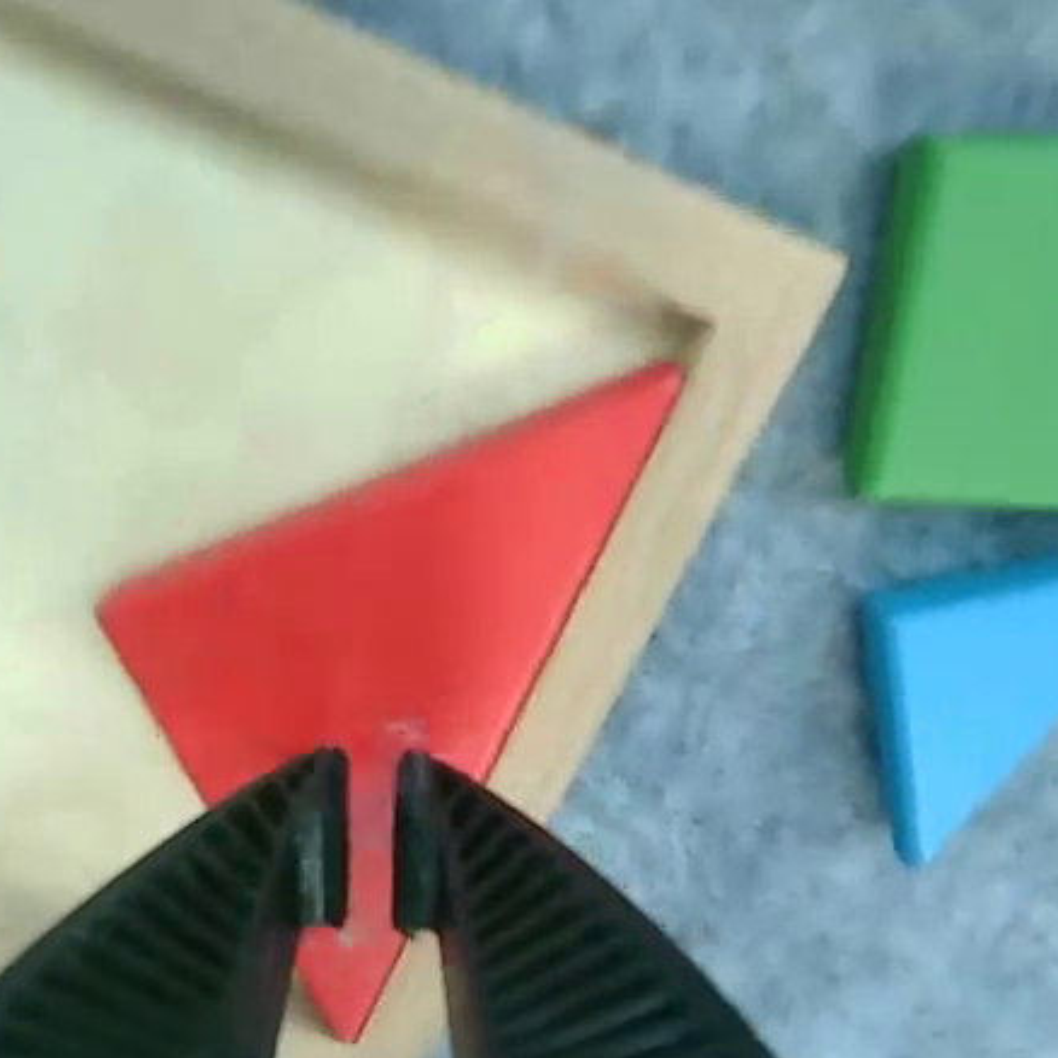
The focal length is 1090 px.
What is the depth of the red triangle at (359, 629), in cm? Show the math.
Real span ≈ 4.0 cm
Opposite edges: (201, 550), (521, 710)
Apparent span = √((521 - 201)² + (710 - 550)²) = 358 px
Depth = focal length × real span / apparent span = 1090 × 4.0 / 358 = 12.2 cm
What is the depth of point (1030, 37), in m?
0.104
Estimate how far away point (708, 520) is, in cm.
11.5
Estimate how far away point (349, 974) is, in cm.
13.9
